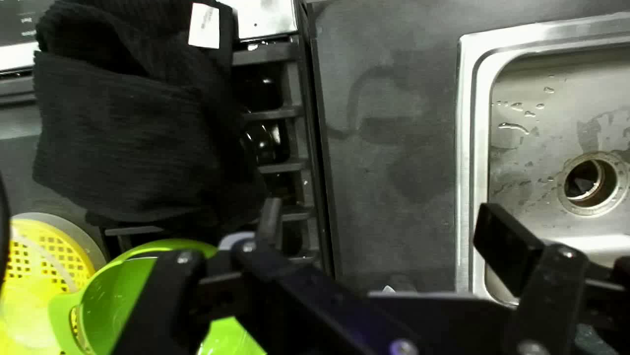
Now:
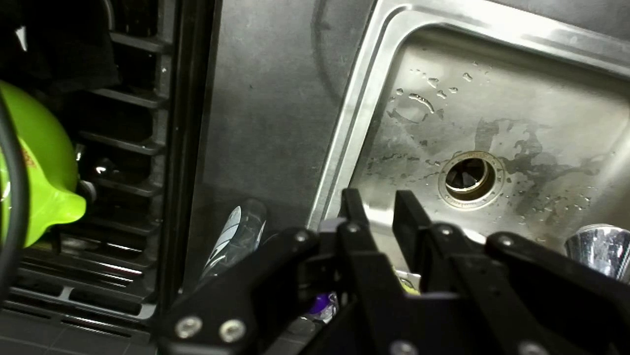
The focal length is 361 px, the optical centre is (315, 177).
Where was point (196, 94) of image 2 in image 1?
[322, 194]
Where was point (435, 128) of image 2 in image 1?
[536, 146]
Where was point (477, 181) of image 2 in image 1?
[595, 182]
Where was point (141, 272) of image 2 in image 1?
out of view
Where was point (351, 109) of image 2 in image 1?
[466, 157]
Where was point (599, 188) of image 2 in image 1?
out of view
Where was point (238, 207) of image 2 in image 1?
[387, 287]
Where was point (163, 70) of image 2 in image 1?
[305, 182]
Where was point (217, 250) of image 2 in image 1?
hidden
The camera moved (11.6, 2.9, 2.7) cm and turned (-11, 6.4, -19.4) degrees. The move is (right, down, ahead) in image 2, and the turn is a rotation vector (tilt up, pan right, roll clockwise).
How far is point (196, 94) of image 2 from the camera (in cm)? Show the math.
In image 1: (322, 194)
Lens distortion: small
With the camera's turn undone = (322, 194) rotated by (11, -6.4, 19.4) degrees = (288, 120)
Parallax in x = 288 - 196 = 92 px
Pixels from centre = 288 - 315 = -27 px
Depth = (focal length * move right - pixels from centre * move ahead) / parallax = (361 * 11.6 - (-27) * 2.7) / 92 = (4187.6 - (-72.9)) / 92 = 4260.5 / 92 = 46.3 cm
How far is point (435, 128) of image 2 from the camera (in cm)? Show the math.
In image 1: (536, 146)
Lens distortion: small
With the camera's turn undone = (536, 146) rotated by (11, -6.4, 19.4) degrees = (496, 146)
Parallax in x = 496 - 435 = 61 px
Pixels from centre = 496 - 315 = 181 px
Depth = (focal length * move right - pixels from centre * move ahead) / parallax = (361 * 11.6 - 181 * 2.7) / 61 = (4187.6 - 488.7) / 61 = 3698.9 / 61 = 60.6 cm
